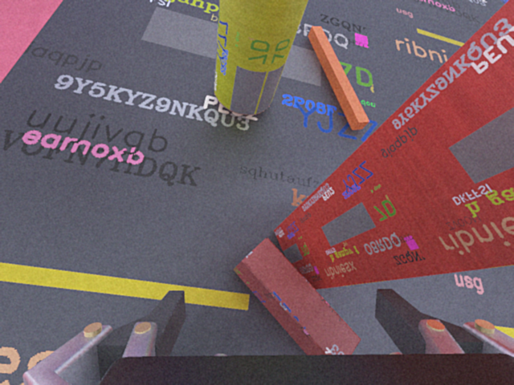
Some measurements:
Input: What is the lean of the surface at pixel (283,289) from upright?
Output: approx. 90°
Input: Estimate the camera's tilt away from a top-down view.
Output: approx. 27°
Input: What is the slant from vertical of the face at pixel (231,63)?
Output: approx. 0°
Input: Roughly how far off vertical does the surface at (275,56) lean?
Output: approx. 0°
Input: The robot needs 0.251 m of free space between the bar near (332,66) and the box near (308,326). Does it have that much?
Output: no
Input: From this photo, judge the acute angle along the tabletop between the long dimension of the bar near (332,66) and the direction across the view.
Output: approx. 75°
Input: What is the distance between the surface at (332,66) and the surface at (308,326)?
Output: approx. 0.239 m
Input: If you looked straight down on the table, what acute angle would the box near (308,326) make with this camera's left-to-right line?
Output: approx. 46°
